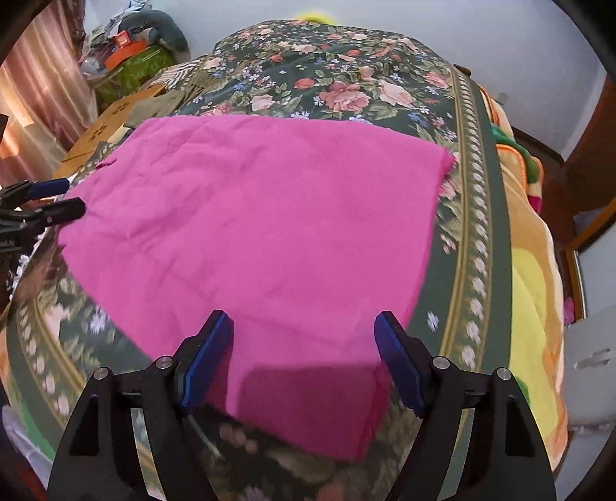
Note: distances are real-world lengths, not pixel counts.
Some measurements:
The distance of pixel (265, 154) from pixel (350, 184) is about three inches.
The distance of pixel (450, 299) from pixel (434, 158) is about four inches.
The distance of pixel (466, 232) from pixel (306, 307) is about six inches.
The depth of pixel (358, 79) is ten inches.
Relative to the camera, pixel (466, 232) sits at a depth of six inches.
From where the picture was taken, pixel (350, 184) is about six inches away.
